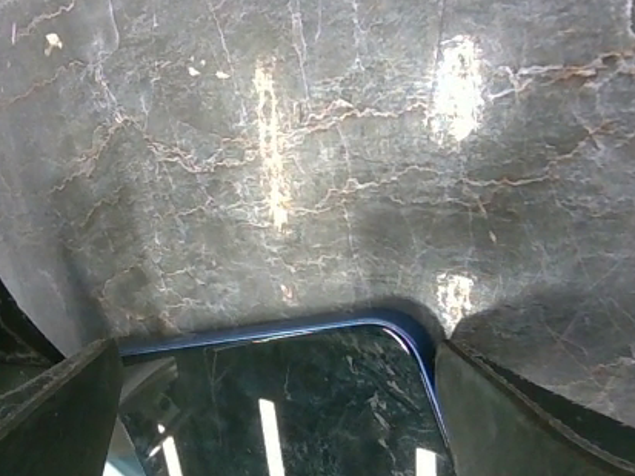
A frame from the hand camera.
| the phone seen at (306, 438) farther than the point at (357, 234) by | 1.1 in |
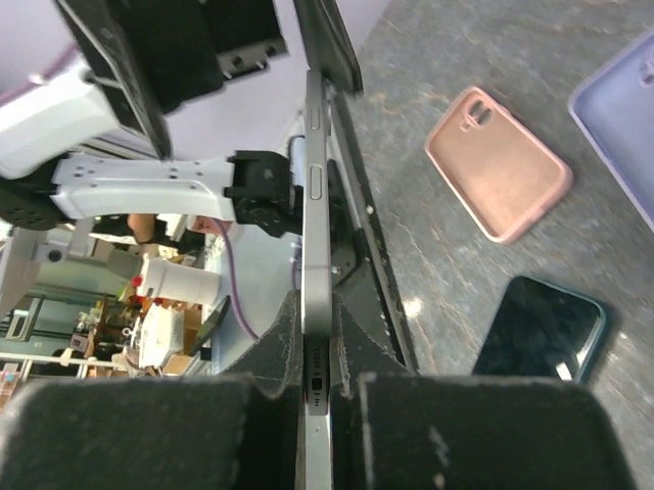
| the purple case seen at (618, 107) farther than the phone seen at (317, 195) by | 5.6 in |
